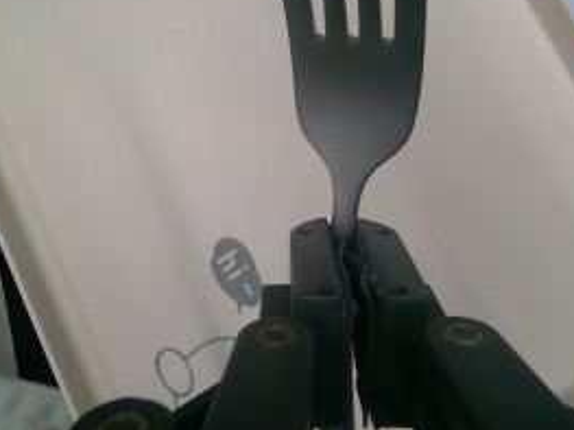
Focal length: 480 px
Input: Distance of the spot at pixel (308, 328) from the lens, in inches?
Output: 2.8 inches
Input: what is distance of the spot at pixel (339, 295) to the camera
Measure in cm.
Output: 7.6 centimeters
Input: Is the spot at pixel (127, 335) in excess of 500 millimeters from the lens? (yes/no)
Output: no
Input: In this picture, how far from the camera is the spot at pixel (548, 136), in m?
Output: 0.210 meters
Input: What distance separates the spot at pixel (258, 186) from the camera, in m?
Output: 0.215 meters
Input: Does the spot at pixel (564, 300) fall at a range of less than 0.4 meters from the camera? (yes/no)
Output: yes
